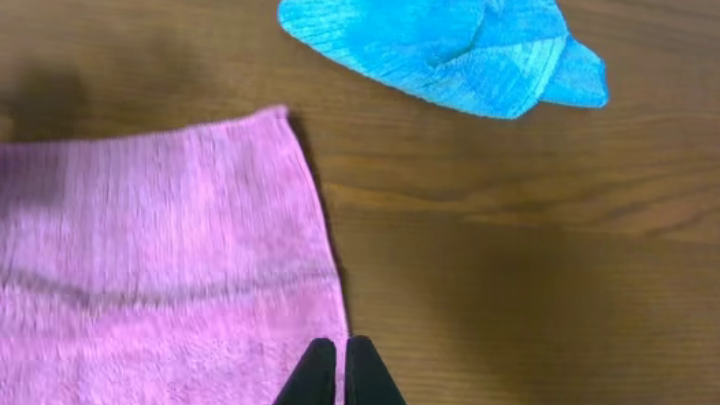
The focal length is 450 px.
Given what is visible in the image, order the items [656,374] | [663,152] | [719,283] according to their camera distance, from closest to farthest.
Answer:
1. [656,374]
2. [719,283]
3. [663,152]

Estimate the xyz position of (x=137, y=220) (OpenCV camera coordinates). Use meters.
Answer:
(-0.160, 0.013, 0.311)

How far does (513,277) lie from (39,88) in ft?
1.311

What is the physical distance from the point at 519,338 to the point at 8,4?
502 mm

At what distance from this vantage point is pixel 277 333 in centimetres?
29.0

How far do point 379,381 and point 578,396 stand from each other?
0.279m

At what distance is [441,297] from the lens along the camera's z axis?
31.1cm

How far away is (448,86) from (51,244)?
12.44 inches

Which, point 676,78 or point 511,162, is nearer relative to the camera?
point 511,162

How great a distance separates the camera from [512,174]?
0.359m

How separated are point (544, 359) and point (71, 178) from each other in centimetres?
36.0

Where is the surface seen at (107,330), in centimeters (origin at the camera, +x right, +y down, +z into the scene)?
(-16.4, 8.3, 27.8)

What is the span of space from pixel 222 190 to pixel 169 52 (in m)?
0.142

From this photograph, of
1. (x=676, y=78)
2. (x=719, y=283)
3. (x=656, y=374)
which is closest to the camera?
(x=656, y=374)

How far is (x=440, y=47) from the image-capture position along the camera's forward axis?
1.188 ft

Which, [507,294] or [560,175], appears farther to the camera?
[560,175]

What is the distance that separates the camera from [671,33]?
1.449 feet

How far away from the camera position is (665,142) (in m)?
0.386

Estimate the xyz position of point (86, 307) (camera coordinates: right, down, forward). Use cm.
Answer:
(-18.1, 6.9, 28.3)

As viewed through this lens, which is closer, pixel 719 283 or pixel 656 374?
pixel 656 374

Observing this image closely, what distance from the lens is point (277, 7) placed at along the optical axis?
40.7 centimetres

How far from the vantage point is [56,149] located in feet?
1.072

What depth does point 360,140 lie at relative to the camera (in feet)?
1.173
